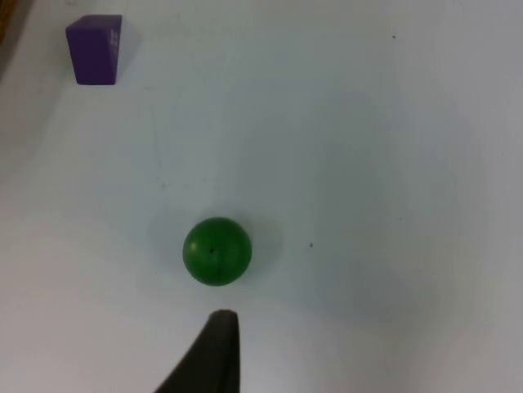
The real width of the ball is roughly 4.5cm.
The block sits 36.1cm from the camera.
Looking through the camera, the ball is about 30.9cm away.
